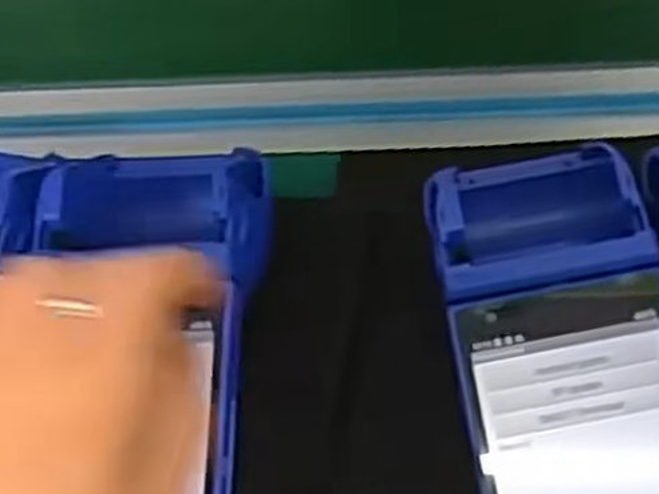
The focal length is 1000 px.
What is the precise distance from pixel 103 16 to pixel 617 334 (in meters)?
0.79

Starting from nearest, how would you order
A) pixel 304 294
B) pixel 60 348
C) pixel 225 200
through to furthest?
pixel 60 348, pixel 225 200, pixel 304 294

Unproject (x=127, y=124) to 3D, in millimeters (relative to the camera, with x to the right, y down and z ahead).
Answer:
(-96, -59, 514)

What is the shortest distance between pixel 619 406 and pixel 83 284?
0.587ft

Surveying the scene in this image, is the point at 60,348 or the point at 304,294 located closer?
the point at 60,348

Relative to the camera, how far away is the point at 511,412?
34.1 cm

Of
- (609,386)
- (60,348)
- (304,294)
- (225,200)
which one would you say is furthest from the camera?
(304,294)

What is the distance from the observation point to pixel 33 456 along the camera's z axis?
256 mm

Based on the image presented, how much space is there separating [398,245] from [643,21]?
0.58 m

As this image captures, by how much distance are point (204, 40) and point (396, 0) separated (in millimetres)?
190

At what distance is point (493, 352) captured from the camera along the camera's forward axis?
347mm

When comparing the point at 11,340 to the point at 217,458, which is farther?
the point at 217,458

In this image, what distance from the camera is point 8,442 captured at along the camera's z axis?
256 millimetres

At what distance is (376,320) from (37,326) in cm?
15.4

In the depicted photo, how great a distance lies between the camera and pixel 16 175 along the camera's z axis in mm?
406

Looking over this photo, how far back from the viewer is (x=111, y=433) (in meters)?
0.26

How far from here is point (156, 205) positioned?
0.43 m

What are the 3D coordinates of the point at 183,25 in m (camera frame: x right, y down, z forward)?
(-0.136, -0.211, 1.014)

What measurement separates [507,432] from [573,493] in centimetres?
3.1

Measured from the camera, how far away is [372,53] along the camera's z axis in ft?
3.25

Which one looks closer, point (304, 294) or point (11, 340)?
point (11, 340)

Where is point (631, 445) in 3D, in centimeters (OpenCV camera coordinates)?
(10.4, 6.9, 32.9)

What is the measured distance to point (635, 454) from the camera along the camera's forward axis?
1.077 ft
